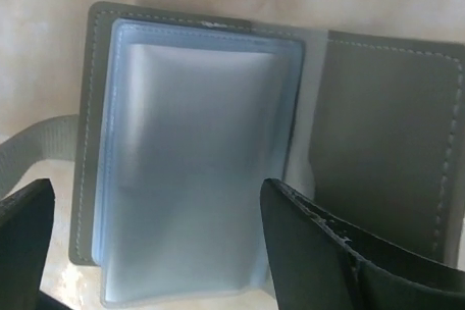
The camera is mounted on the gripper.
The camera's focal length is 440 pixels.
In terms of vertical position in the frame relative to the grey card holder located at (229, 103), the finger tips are further down.
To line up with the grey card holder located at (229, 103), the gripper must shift right.
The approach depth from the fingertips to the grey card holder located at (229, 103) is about 2 cm.
